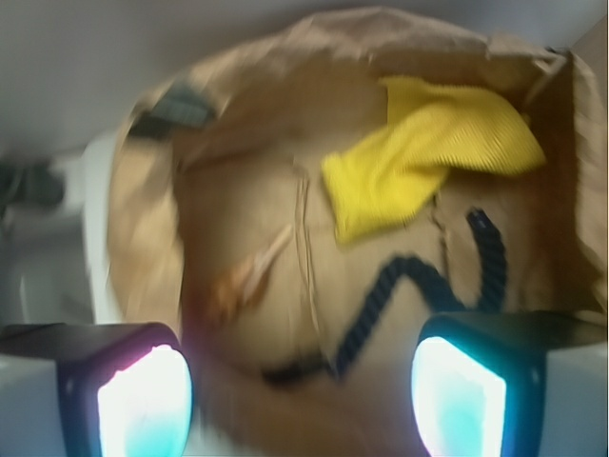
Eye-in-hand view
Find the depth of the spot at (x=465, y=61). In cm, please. 14.4cm.
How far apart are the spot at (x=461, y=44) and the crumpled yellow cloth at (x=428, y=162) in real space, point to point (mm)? 68mm.
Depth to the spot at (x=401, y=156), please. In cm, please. 19.9cm.
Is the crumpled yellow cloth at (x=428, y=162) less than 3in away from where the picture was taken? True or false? False.
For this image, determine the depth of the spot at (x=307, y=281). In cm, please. 21.6cm.
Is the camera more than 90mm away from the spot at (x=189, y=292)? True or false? True.
